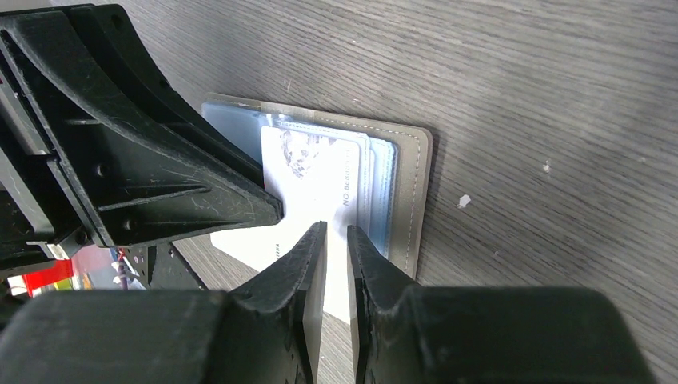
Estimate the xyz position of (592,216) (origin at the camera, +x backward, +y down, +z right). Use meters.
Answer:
(-0.100, 0.007, 0.074)

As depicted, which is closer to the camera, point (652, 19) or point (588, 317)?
point (588, 317)

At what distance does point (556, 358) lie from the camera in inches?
1.19

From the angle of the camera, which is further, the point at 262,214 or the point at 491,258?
the point at 262,214

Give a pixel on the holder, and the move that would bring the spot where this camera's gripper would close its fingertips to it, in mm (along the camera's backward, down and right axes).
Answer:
(412, 201), offset (15, -14, 31)

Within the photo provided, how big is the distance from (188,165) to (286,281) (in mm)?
94

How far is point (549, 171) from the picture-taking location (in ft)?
0.34

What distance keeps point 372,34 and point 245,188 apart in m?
0.09

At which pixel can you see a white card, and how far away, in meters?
(320, 180), 0.153 meters

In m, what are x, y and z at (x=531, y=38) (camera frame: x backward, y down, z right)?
(-0.101, -0.046, 0.056)

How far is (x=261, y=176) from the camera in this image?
17.6 centimetres

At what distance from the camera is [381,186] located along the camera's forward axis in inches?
5.43

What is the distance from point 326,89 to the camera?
0.516 ft

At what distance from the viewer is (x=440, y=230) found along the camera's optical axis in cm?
13.4

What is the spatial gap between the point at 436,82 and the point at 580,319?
105 mm

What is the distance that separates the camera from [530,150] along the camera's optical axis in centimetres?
10.7

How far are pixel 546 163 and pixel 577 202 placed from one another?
0.01 metres

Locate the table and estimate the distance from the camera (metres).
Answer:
[520, 96], 0.106 metres

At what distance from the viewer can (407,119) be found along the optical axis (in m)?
0.13
